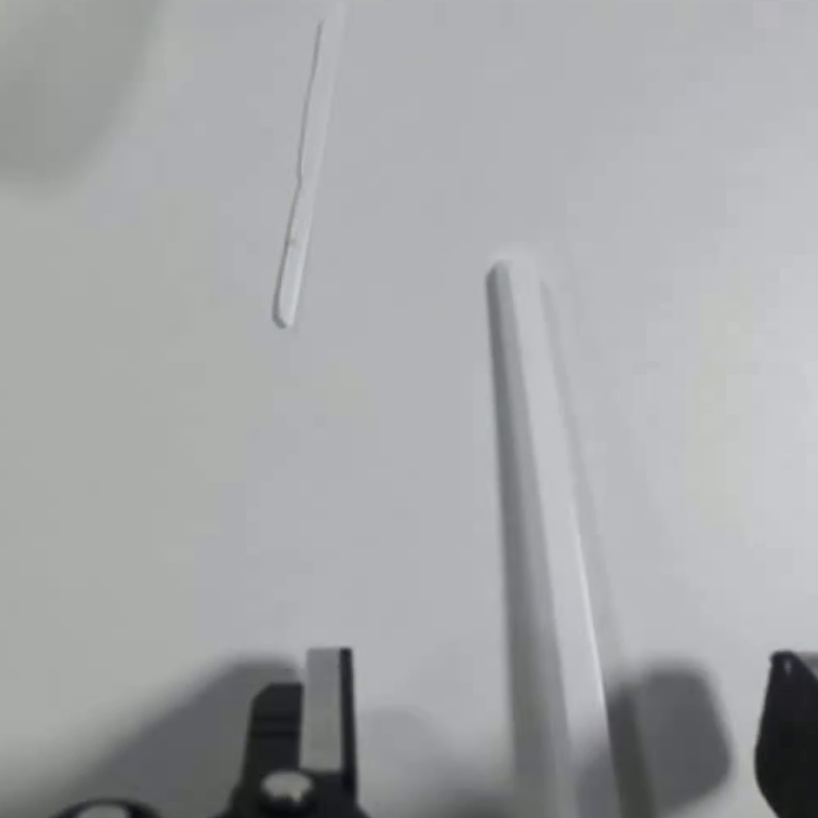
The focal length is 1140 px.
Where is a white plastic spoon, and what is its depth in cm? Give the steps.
Position in the image: (543, 490)
Opposite edges: (512, 617), (591, 606)
Apparent span = sqrt((591 - 512)**2 + (617 - 606)**2) = 80 px
Physical span ~ 1.2 cm
Depth = focal length * physical span / apparent span = 1140 * 1.2 / 80 = 17.1 cm
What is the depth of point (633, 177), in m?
0.175
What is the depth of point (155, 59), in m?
0.170
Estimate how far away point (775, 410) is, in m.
0.175
